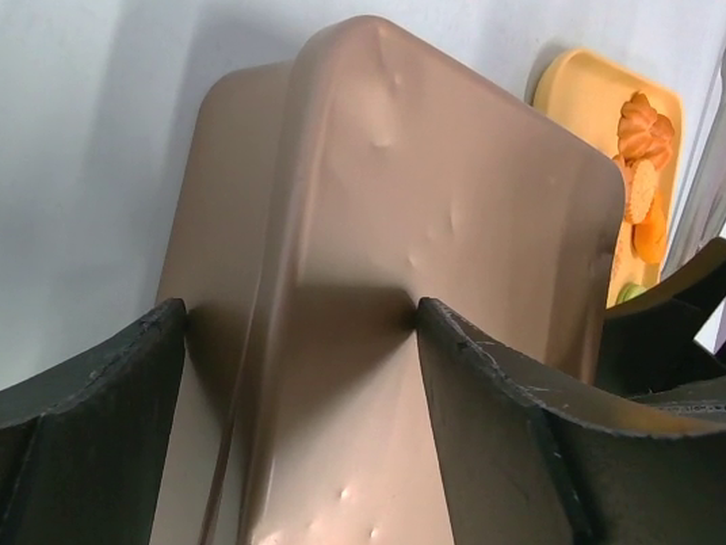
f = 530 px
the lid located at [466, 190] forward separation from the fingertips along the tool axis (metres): 0.026
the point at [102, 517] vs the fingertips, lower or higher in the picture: lower
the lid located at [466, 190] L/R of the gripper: right
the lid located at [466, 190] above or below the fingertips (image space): above
